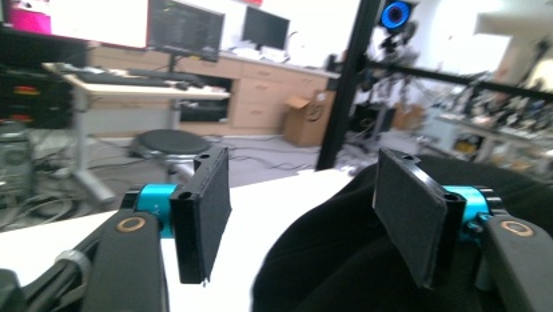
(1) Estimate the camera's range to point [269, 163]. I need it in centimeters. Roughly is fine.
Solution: The camera is 258 centimeters from point [269, 163].
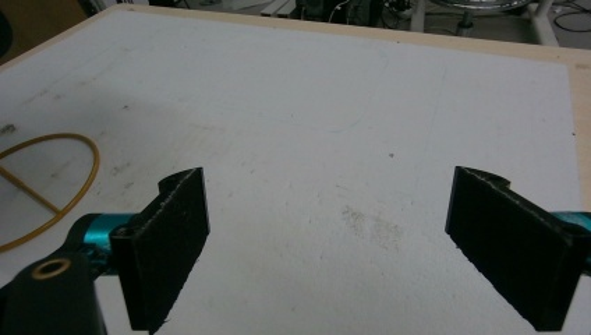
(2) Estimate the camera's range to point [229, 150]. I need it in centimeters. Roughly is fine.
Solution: The camera is 32 centimeters from point [229, 150].
